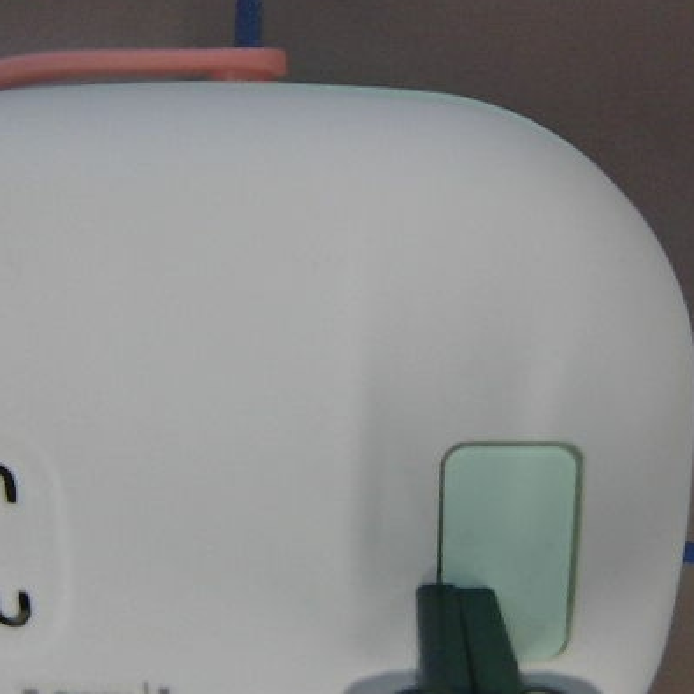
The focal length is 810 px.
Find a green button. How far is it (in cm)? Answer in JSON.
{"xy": [508, 494], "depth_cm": 14.6}
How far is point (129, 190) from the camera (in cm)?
13.8
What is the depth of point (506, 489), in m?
0.15
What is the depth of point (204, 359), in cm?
14.1
